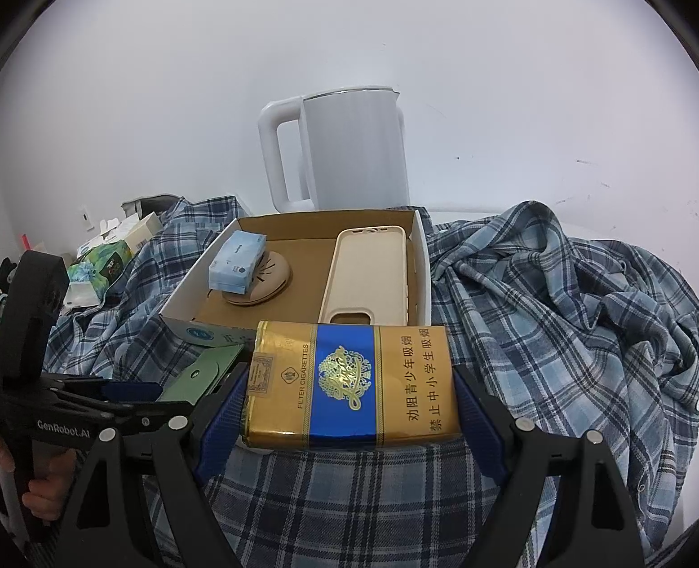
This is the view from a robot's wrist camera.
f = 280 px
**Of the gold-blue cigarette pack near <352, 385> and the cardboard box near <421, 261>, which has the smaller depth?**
It looks like the gold-blue cigarette pack is nearer.

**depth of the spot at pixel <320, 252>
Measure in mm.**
Around 324mm.

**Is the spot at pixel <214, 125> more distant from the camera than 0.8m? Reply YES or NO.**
NO

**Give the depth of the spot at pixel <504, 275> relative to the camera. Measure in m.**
The spot at pixel <504, 275> sits about 0.250m away.

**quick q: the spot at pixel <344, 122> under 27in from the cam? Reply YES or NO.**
YES

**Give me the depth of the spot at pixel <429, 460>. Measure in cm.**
The camera is 13.6cm from the spot at pixel <429, 460>.

